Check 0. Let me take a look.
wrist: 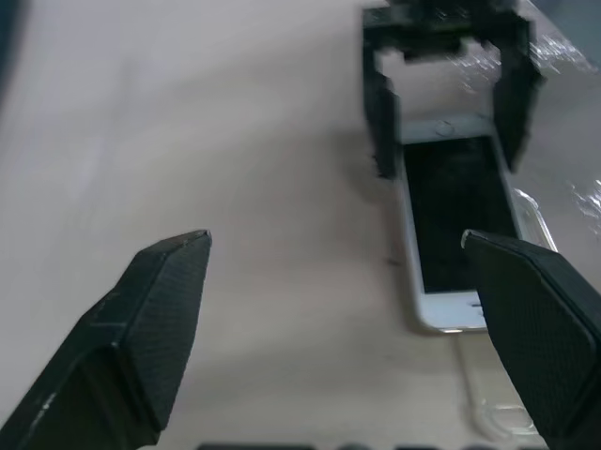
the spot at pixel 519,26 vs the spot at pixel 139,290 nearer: the spot at pixel 139,290
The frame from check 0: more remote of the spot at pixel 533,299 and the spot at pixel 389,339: the spot at pixel 389,339
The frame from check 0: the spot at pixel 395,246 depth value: 20.0 centimeters
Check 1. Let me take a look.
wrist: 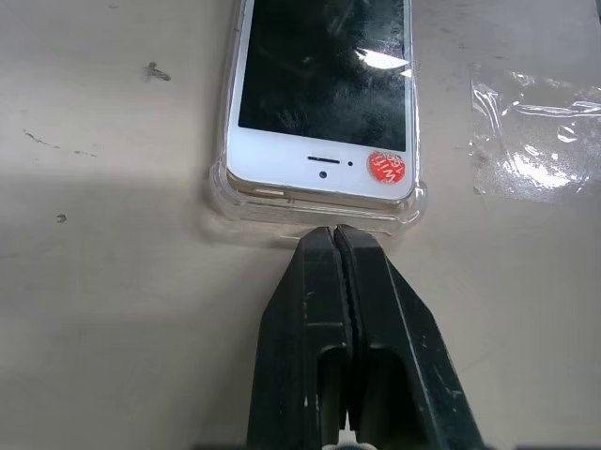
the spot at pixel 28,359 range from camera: 8.3 centimeters
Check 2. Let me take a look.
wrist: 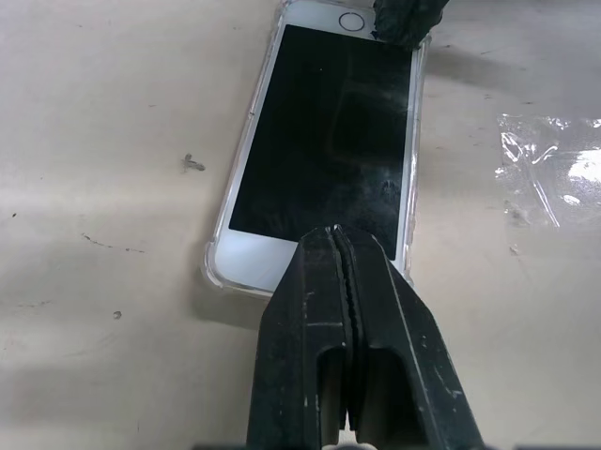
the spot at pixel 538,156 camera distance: 12.7 centimeters
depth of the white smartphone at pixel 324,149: 11.8 centimeters
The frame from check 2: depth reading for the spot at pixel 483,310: 10.6 centimeters
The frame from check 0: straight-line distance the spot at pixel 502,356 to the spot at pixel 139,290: 7.9 centimeters
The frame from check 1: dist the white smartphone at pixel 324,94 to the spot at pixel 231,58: 3.2 centimeters
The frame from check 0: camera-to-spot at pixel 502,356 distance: 8.3 centimeters
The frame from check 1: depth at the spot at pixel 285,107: 10.3 centimeters
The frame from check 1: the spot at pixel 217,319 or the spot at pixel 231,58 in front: the spot at pixel 217,319
